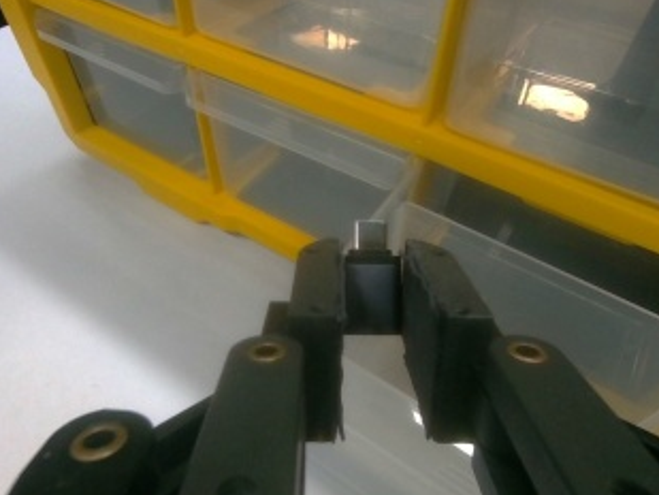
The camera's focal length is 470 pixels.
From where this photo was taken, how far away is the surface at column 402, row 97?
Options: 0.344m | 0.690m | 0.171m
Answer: 0.171m
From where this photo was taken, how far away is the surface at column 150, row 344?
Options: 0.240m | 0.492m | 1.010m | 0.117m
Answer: 0.240m
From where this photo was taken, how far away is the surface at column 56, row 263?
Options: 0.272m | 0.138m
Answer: 0.272m
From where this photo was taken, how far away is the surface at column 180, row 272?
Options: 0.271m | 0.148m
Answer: 0.271m
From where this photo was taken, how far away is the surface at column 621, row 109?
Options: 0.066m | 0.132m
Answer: 0.132m
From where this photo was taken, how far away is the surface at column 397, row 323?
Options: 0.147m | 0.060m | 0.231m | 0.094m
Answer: 0.094m
